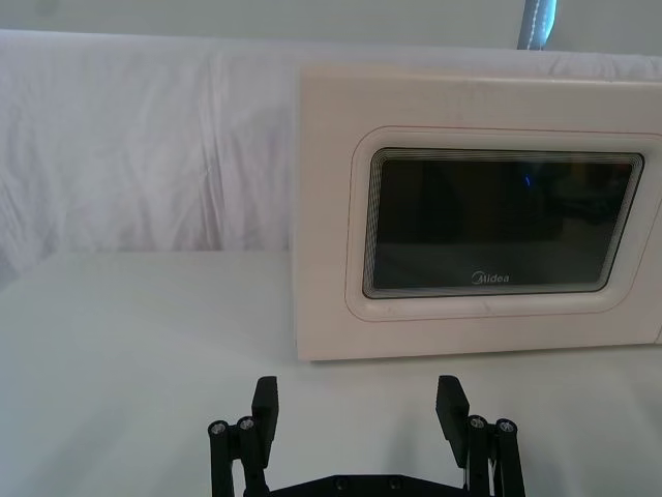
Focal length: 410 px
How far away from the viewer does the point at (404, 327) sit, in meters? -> 0.353
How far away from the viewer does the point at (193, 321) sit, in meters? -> 0.445
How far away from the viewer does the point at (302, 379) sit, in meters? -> 0.361
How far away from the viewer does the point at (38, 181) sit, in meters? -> 0.616
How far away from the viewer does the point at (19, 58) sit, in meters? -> 0.565
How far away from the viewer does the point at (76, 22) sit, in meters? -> 0.757
